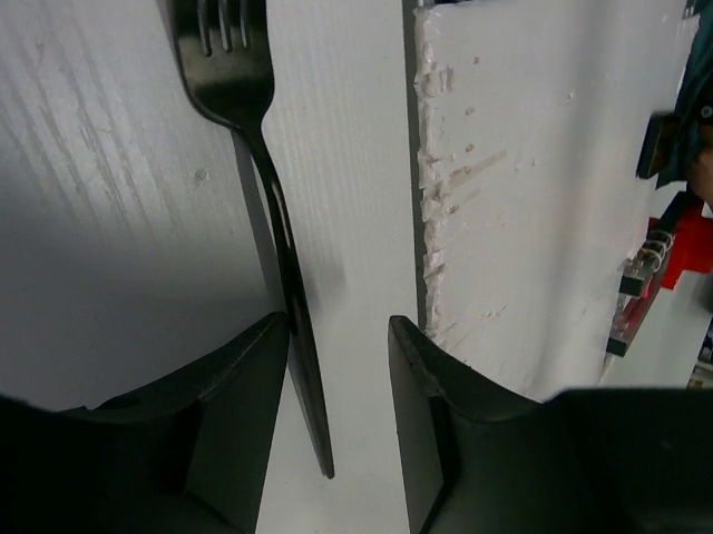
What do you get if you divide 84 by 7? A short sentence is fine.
Dividing 84 by 7 gives 12.

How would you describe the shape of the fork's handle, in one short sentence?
It is long and slender, ending in a narrow tip.

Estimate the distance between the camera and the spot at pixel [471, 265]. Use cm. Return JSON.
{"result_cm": 24.8}

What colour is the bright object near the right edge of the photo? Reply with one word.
Red

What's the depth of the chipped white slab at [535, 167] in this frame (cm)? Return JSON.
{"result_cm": 27.8}

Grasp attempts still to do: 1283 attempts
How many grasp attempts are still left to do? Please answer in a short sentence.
There are 1283 grasp attempts left to do.

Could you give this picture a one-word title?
Reaching

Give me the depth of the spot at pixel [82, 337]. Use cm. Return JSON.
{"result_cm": 10.2}

